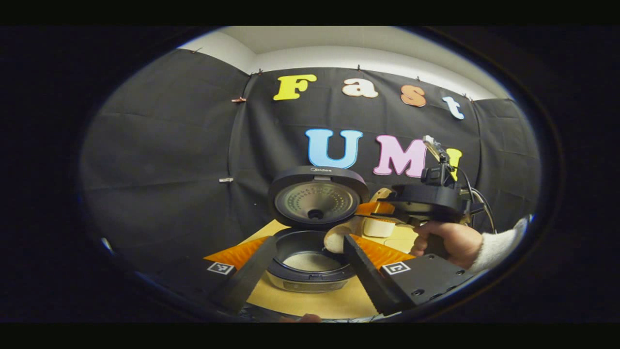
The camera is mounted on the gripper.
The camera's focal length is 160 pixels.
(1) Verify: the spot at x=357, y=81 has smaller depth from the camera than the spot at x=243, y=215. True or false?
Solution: True
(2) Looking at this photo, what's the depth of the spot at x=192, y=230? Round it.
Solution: 70 cm
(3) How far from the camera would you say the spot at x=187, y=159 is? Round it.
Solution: 66 cm
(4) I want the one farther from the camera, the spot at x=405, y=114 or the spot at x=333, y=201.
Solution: The spot at x=405, y=114
